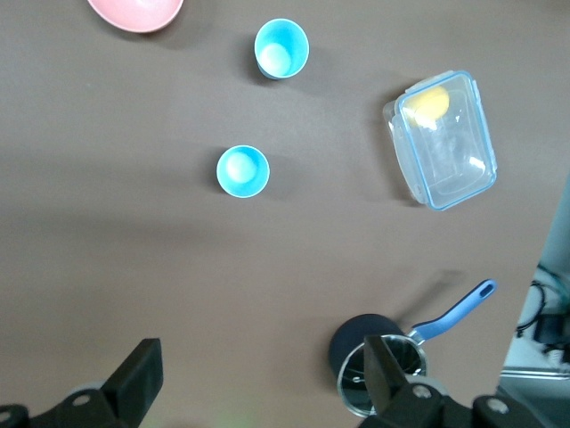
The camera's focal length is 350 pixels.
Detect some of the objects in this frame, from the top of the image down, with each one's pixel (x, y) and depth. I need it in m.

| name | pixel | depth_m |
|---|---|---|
| blue cup | [281, 46] | 0.545 |
| yellow lemon | [424, 109] | 0.554 |
| clear plastic food container | [438, 127] | 0.566 |
| blue cup | [243, 171] | 0.572 |
| saucepan with blue handle | [346, 348] | 0.619 |

